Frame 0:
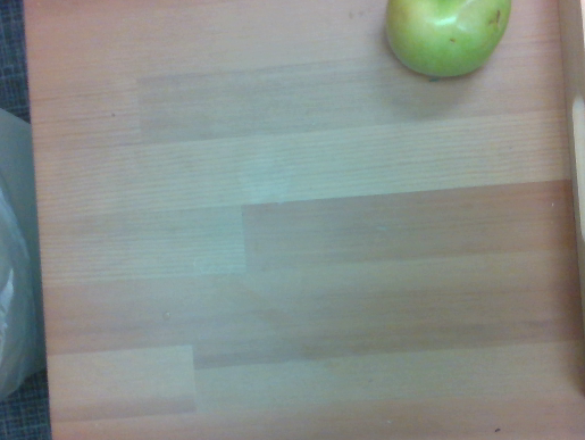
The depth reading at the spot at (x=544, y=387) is 14.2 in.
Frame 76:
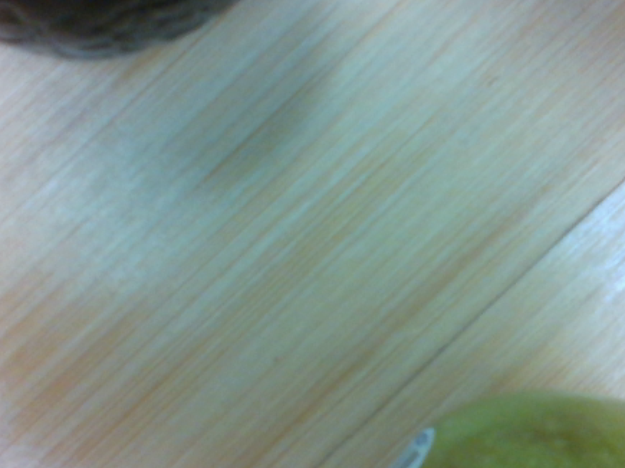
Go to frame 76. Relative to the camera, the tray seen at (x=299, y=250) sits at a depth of 5.5 in.
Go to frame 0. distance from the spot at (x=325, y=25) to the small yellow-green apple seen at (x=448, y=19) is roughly 2.9 in
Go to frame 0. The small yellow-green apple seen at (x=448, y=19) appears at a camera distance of 13.1 in.
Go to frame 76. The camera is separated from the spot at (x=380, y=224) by 5.5 in.
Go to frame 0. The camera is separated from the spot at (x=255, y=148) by 14.8 in.
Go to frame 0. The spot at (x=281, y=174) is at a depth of 14.7 in.
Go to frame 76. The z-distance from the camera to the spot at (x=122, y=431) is 5.4 in.
